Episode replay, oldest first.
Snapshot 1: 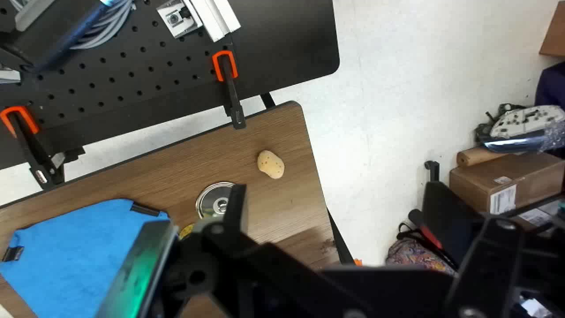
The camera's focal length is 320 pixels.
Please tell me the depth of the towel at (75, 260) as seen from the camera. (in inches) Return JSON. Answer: {"estimate_in": 22.9}
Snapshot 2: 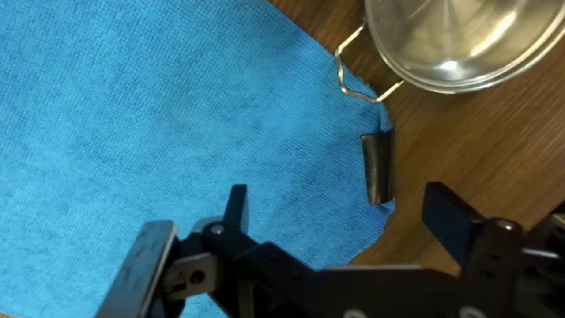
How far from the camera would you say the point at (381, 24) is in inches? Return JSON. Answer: {"estimate_in": 6.3}
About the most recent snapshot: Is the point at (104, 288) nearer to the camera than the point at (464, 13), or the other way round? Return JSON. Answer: {"estimate": "point at (464, 13)"}
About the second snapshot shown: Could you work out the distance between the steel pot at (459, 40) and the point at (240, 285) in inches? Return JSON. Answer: {"estimate_in": 6.2}
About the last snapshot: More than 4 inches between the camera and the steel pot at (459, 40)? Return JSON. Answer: {"estimate": true}
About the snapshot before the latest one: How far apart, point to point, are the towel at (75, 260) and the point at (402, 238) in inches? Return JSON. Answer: {"estimate_in": 73.9}
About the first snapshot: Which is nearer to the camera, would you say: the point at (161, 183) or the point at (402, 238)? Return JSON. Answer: {"estimate": "point at (161, 183)"}
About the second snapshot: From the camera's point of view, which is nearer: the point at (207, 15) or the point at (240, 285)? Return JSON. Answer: {"estimate": "point at (240, 285)"}
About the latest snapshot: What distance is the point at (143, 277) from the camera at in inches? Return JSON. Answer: {"estimate_in": 3.5}
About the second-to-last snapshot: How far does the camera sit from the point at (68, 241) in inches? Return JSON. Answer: {"estimate_in": 22.2}
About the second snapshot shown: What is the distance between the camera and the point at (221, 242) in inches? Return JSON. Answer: {"estimate_in": 4.2}
